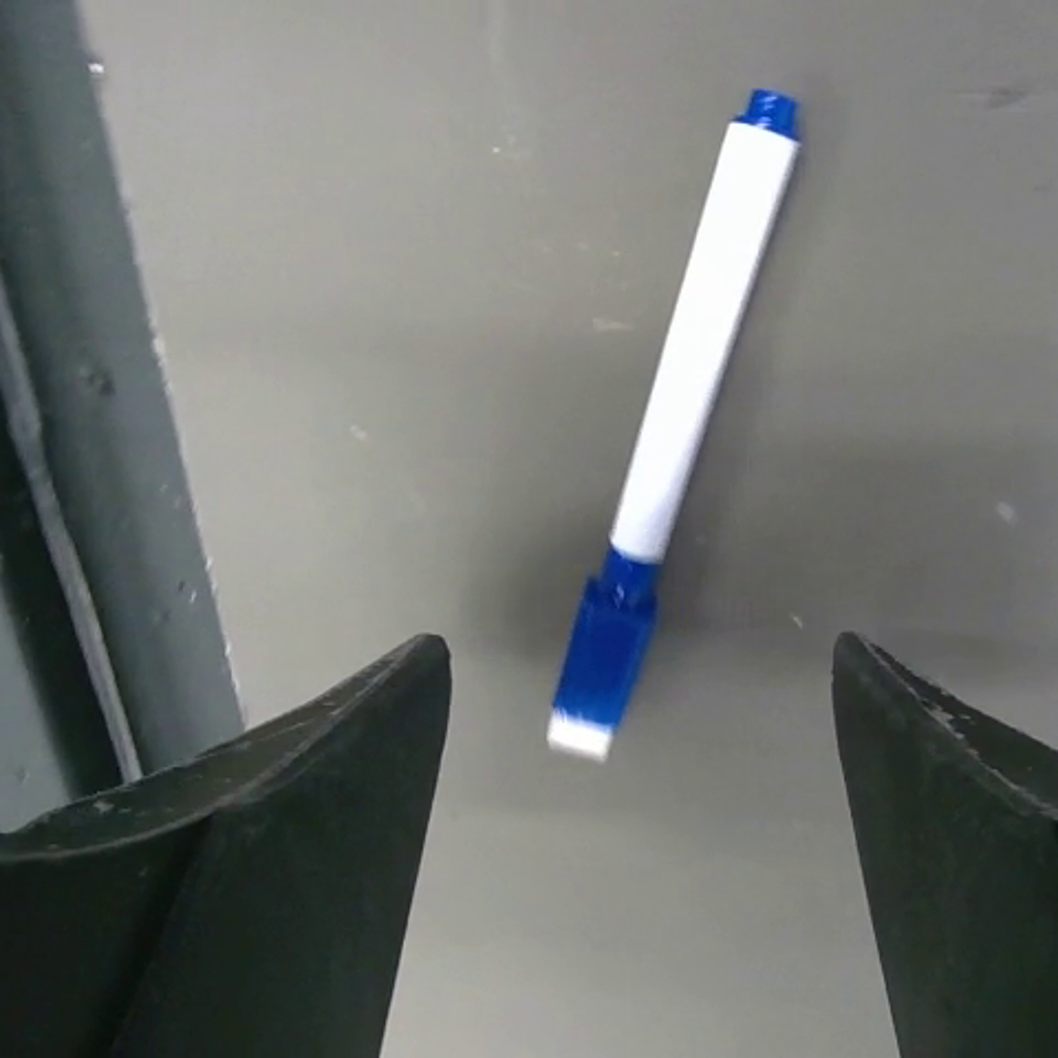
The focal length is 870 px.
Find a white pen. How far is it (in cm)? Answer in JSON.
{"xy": [695, 355], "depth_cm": 13.1}
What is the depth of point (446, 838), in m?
0.18
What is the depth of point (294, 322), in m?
0.14
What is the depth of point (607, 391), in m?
0.14
